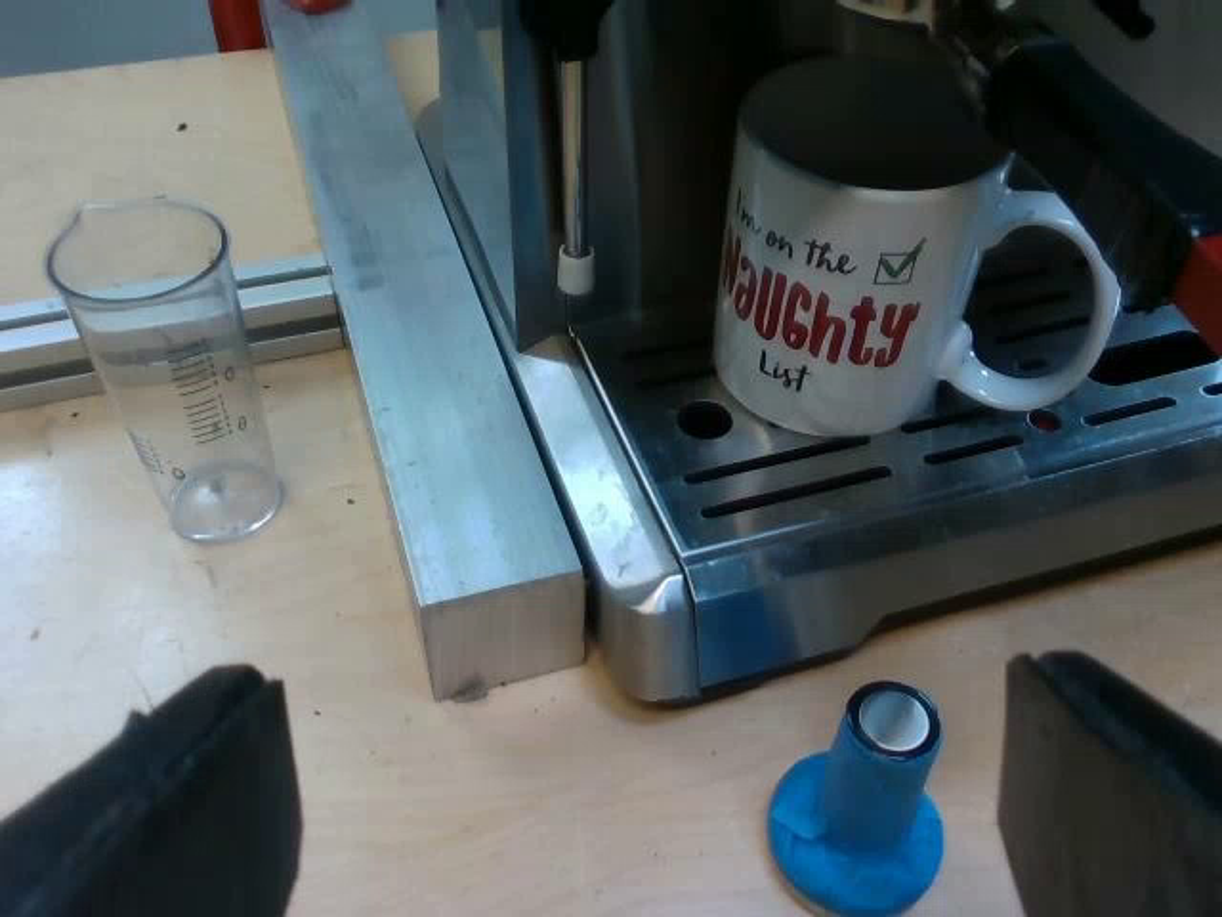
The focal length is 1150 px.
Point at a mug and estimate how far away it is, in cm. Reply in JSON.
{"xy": [867, 205], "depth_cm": 31.9}
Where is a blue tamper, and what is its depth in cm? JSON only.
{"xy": [854, 826], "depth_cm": 32.0}
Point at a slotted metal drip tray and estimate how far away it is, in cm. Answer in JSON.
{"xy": [783, 520], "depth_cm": 36.1}
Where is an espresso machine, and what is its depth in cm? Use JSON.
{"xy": [745, 545], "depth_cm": 35.3}
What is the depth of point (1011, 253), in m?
0.460
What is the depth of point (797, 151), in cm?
35.6
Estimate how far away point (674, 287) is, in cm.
42.3
